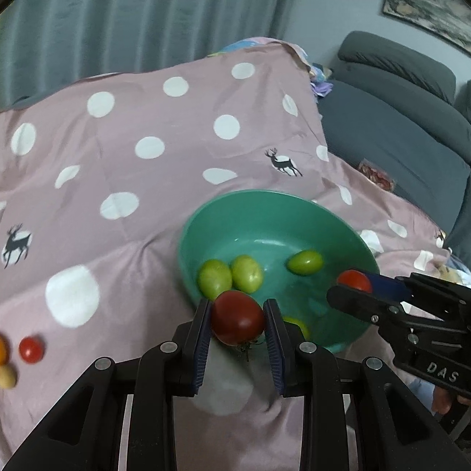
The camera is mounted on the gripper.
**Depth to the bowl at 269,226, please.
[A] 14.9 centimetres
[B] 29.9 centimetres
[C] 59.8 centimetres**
B

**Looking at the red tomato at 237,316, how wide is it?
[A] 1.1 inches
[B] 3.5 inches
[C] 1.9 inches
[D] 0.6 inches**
A

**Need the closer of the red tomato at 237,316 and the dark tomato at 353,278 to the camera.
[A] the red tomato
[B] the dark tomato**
A

